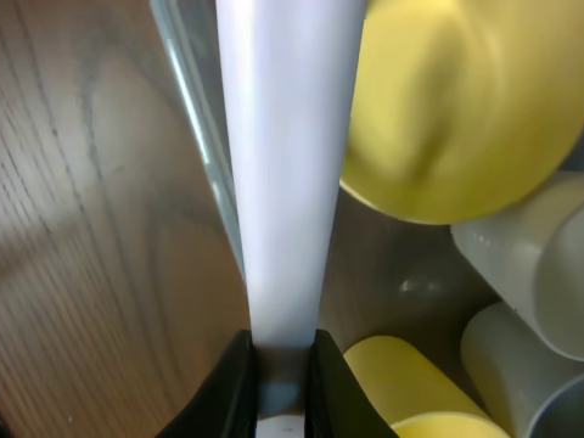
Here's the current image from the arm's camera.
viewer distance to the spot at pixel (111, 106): 0.212 m
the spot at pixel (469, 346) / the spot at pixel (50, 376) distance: 0.264 m
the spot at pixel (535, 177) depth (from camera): 0.168 m
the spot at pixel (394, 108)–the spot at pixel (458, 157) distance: 0.042 m
